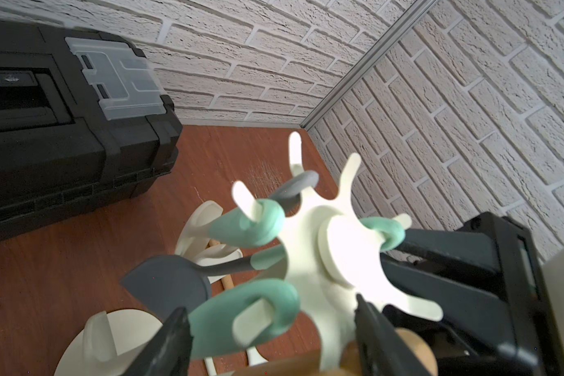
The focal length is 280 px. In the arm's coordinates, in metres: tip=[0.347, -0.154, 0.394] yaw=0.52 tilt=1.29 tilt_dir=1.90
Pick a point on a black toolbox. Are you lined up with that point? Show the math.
Black toolbox: at (26, 137)
Going straight down, the gripper lands at: (258, 322)
Offset right in the image ≈ -0.163 m
Offset up in the image ≈ 0.173 m
Image right, in the arm's axes = (cos(yaw), sin(yaw)) = (cos(0.52), sin(0.52)) = (0.868, 0.497)
Image up, in the arm's axes = (-sin(yaw), cos(yaw)) = (-0.497, 0.868)
Move = offset right × image right + offset up × image up = -0.163 × (0.868, 0.497) + 0.173 × (-0.497, 0.868) = (-0.227, 0.069) m
New position = tip + move = (0.347, -0.154) + (-0.227, 0.069) = (0.120, -0.085) m
Length of the move = √((-0.227)² + 0.069²) = 0.237 m
Lined up (within 0.02 m)? 0.237 ≥ 0.02, so no
